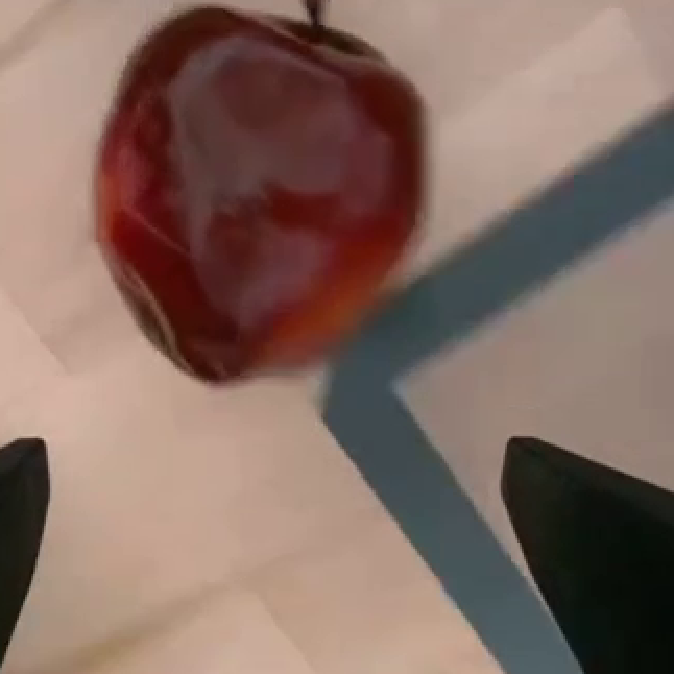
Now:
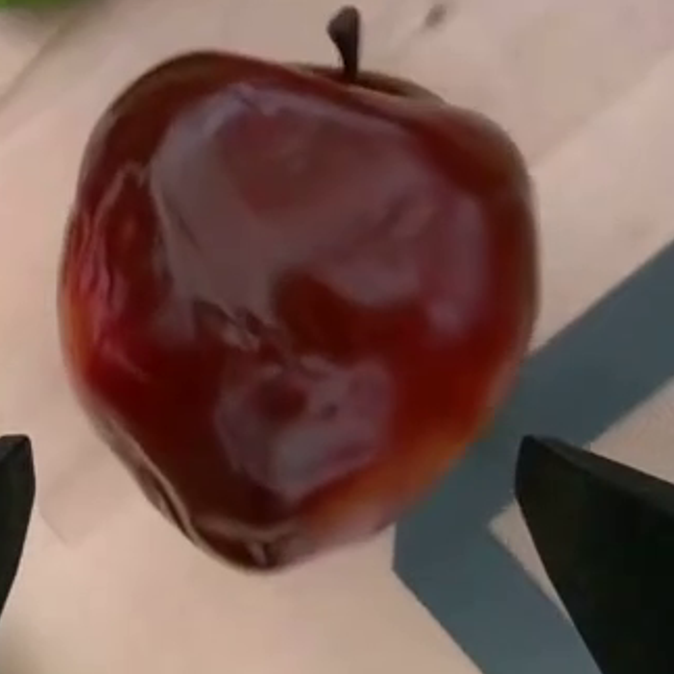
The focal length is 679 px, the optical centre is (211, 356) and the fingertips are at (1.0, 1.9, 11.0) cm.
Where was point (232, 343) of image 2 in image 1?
[217, 216]
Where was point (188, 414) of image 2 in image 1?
[183, 264]
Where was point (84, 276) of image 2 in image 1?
[121, 157]
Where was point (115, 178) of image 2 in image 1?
[145, 91]
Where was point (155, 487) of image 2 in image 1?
[151, 321]
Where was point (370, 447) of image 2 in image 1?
[299, 297]
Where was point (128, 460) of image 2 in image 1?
[133, 300]
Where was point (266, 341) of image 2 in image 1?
[240, 216]
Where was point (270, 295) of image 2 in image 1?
[245, 184]
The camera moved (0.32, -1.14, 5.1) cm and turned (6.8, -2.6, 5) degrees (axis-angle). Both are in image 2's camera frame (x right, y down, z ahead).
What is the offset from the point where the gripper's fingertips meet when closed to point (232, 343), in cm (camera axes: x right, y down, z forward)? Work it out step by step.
In image 1: (217, 216)
Lens distortion: small
Without the rotation = (217, 216) rotated by (-6.8, 2.6, -5) degrees = (239, 297)
Disparity in y = 297 - 343 = -46 px
Pixels from centre = 297 - 356 = -59 px
Depth = (focal length × move down - pixels from centre × move ahead) / disparity = (679 × (-1.14) - (-59) × 5.1) / (-46) = (-774.06 - (-300.9)) / (-46) = -473.16 / (-46) = 10.3 cm
Right of the camera = (x - centre x) × depth / focal length = (232 - 211) × 10.3 / 679 = 0.3 cm
Down from the camera = (y - centre y) × depth / focal length = (343 - 356) × 10.3 / 679 = -0.2 cm
From the fingertips = (right, down, depth) - fingertips = (0.3, -0.2, 10.3) - (1.0, 1.9, 11.0) = (-0.7, -2.1, -0.7) cm
If I closed now, would that point be between the fingertips? no
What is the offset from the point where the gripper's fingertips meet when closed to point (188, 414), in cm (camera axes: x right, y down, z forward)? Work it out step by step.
In image 1: (183, 264)
Lens distortion: small
Without the rotation = (183, 264) rotated by (-6.8, 2.6, -5) degrees = (210, 347)
Disparity in y = 347 - 414 = -67 px
Pixels from centre = 347 - 356 = -9 px
Depth = (focal length × move down - pixels from centre × move ahead) / disparity = (679 × (-1.14) - (-9) × 5.1) / (-67) = (-774.06 - (-45.9)) / (-67) = -728.16 / (-67) = 10.9 cm
Right of the camera = (x - centre x) × depth / focal length = (188 - 211) × 10.9 / 679 = -0.4 cm
Down from the camera = (y - centre y) × depth / focal length = (414 - 356) × 10.9 / 679 = 0.9 cm
From the fingertips = (right, down, depth) - fingertips = (-0.4, 0.9, 10.9) - (1.0, 1.9, 11.0) = (-1.4, -1.0, -0.1) cm
If I closed now, would that point be between the fingertips? yes
